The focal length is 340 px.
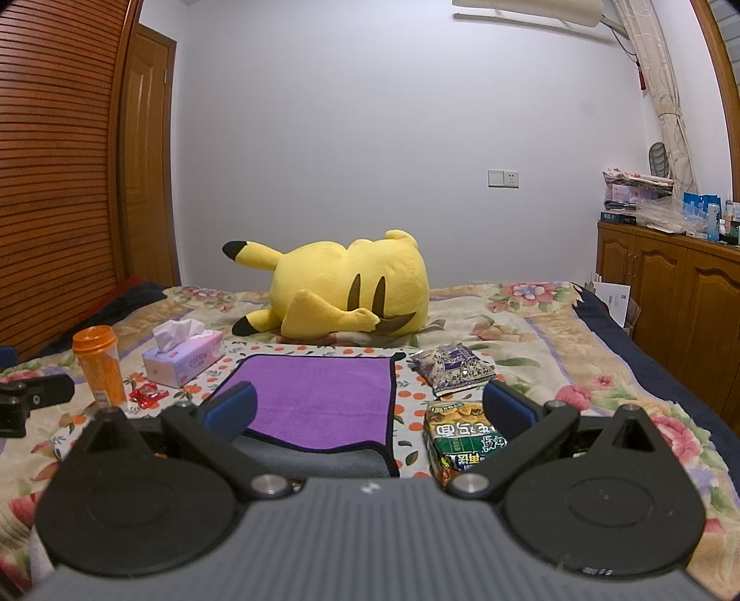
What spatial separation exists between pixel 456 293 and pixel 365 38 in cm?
153.0

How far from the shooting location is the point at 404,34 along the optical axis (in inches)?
57.17

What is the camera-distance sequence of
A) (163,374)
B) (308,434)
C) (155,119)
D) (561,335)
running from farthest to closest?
(155,119), (561,335), (163,374), (308,434)

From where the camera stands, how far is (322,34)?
1.491 meters

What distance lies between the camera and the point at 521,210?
1.643 m

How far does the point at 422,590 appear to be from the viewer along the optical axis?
3.2cm

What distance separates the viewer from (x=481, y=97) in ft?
4.958

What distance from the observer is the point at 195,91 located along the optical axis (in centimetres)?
164.5

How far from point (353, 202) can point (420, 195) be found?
34.9 centimetres

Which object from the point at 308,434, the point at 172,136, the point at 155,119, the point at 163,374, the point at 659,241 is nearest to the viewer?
the point at 308,434

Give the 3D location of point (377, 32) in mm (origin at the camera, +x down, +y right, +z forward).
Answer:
(-1500, 32, 1463)

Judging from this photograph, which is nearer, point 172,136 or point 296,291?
point 296,291

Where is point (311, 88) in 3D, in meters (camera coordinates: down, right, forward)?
(-1.174, -0.331, 1.595)

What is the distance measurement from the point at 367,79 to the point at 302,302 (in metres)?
1.479

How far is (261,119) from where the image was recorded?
1668 millimetres

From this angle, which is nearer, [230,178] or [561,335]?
[561,335]

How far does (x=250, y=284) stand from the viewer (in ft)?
6.360

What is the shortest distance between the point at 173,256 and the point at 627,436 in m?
2.257

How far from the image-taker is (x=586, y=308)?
2.807ft

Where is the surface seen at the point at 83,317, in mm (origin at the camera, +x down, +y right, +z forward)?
(43, -830, 728)

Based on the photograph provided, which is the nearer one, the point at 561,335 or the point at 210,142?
the point at 561,335

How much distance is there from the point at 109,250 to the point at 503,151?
5.920 feet

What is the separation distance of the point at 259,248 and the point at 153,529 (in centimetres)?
81.9
